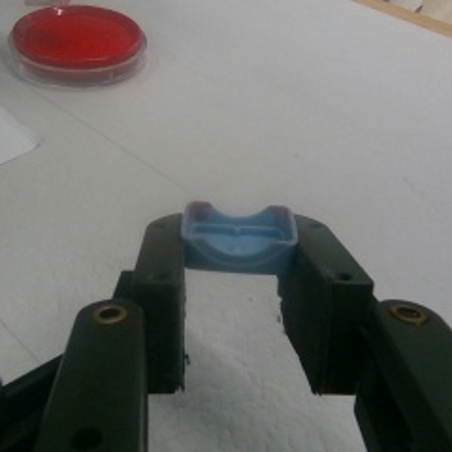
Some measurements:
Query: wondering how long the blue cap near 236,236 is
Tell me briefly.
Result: The longest measurement of the blue cap near 236,236 is around 0.023 m.
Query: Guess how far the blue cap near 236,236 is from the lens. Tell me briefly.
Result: Along the camera's viewing axis, the blue cap near 236,236 is 0.083 m out.
